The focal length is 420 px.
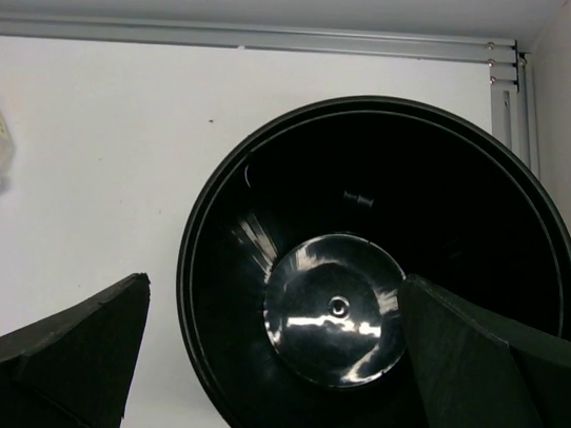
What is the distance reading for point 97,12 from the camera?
0.67 metres

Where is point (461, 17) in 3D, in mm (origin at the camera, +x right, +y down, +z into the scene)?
(255, -284, 602)

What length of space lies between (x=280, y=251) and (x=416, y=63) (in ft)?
1.13

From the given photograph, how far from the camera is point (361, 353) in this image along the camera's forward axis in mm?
478

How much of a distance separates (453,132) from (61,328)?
0.834 ft

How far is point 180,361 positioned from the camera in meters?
0.49

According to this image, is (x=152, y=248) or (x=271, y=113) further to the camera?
(x=271, y=113)

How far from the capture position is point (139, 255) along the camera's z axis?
0.53 metres

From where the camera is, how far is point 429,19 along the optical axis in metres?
0.61

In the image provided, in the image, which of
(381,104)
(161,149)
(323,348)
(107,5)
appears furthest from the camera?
(107,5)

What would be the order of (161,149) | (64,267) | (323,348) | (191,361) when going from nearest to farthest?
1. (191,361)
2. (323,348)
3. (64,267)
4. (161,149)

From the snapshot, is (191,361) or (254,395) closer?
(191,361)

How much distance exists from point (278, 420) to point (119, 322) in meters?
0.19

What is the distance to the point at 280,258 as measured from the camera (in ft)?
1.67

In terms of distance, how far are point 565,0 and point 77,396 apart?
0.70 m

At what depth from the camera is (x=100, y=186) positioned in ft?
1.84

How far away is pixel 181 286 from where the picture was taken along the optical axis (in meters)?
0.25

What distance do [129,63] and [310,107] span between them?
0.45m

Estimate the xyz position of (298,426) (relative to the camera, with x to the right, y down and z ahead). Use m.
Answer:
(0.009, 0.150, 0.288)

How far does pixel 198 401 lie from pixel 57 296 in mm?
224

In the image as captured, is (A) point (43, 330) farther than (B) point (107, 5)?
No

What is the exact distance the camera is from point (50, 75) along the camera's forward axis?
0.62m

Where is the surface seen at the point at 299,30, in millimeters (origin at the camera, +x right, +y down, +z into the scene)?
(21, -280, 636)
